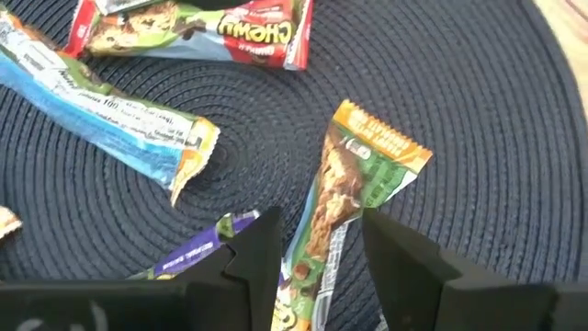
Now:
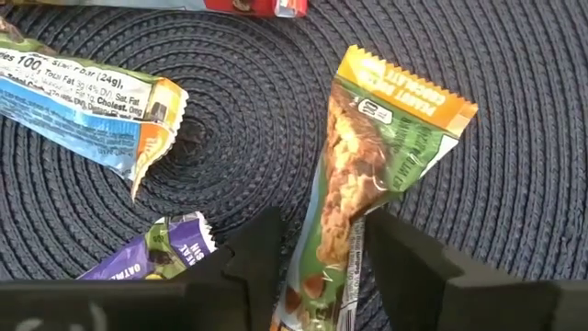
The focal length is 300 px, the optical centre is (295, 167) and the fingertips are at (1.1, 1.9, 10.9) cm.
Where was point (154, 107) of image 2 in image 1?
[193, 138]
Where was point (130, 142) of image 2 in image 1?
[174, 162]
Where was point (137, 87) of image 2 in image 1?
[182, 123]
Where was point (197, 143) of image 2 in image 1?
[221, 164]
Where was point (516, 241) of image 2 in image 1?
[466, 246]
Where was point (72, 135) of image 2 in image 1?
[133, 155]
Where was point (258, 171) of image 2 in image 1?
[266, 186]
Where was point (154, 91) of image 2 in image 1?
[194, 126]
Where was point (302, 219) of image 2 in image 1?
[297, 224]
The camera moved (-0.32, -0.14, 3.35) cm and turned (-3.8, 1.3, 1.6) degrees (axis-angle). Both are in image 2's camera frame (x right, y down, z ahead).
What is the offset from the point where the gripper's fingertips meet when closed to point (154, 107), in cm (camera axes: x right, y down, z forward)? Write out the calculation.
Match in image 1: (193, 138)
Lens distortion: small
Corrected for the turn = (193, 138) rotated by (3.8, -1.3, -1.6) degrees = (183, 120)
Shift in x = 183 - 154 = 29 px
Pixels from centre = 183 - 295 = -112 px
Depth = (focal length · move right - pixels from centre · move ahead) / shift = (300 · (-0.32) - (-112) · 3.35) / 29 = (-96 - (-375.2)) / 29 = 279.2 / 29 = 9.6 cm
Right of the camera = (x - centre x) · depth / focal length = (154 - 295) · 9.6 / 300 = -4.5 cm
Down from the camera = (y - centre y) · depth / focal length = (107 - 167) · 9.6 / 300 = -1.9 cm
Offset = (right, down, depth) - fingertips = (-4.5, -1.9, 9.6) - (1.1, 1.9, 10.9) = (-5.6, -3.8, -1.3) cm
Between the fingers? no
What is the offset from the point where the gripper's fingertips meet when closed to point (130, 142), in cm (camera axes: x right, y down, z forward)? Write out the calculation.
Match in image 1: (174, 162)
Lens distortion: small
Corrected for the turn = (174, 162) rotated by (3.8, -1.3, -1.6) degrees = (165, 145)
Shift in x = 165 - 130 = 35 px
Pixels from centre = 165 - 295 = -130 px
Depth = (focal length · move right - pixels from centre · move ahead) / shift = (300 · (-0.32) - (-130) · 3.35) / 35 = (-96 - (-435.5)) / 35 = 339.5 / 35 = 9.7 cm
Right of the camera = (x - centre x) · depth / focal length = (130 - 295) · 9.7 / 300 = -5.3 cm
Down from the camera = (y - centre y) · depth / focal length = (142 - 167) · 9.7 / 300 = -0.8 cm
Offset = (right, down, depth) - fingertips = (-5.3, -0.8, 9.7) - (1.1, 1.9, 10.9) = (-6.4, -2.7, -1.2) cm
Between the fingers? no
